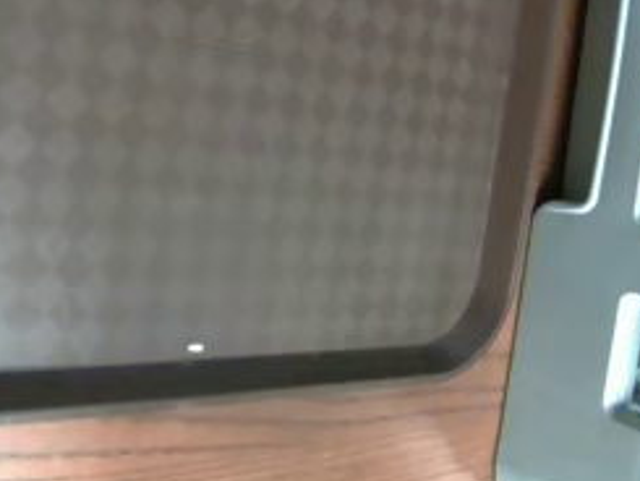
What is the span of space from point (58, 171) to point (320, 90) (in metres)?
0.119

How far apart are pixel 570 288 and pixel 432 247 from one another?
0.077 meters

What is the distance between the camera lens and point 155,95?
12.56 inches

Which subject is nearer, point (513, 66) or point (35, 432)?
point (35, 432)

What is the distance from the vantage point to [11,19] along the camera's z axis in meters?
0.281

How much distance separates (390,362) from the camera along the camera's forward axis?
1.361 ft

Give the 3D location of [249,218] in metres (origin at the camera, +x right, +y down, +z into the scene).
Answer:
(-0.030, -0.010, 0.355)

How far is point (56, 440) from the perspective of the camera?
1.067 feet

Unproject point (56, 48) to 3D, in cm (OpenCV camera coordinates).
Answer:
(-9.4, -6.8, 29.3)

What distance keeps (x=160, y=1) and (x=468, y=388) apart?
0.859 feet

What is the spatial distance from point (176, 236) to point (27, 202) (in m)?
0.062

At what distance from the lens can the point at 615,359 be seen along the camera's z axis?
1.392 ft

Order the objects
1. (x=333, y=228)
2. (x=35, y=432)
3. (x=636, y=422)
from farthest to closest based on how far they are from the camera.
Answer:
1. (x=636, y=422)
2. (x=333, y=228)
3. (x=35, y=432)

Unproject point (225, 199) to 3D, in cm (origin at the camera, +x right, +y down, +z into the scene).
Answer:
(-3.9, -1.7, 34.7)

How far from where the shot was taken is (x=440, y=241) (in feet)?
1.384

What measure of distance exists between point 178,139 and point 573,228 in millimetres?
215

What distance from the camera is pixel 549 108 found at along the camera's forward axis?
44.8 cm

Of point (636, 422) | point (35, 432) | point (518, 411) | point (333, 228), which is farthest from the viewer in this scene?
point (518, 411)

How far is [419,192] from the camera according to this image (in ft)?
1.337

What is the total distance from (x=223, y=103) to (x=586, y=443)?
0.249 m

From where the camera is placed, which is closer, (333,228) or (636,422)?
(333,228)

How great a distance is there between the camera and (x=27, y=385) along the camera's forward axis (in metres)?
0.311

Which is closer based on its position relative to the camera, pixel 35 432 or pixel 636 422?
pixel 35 432
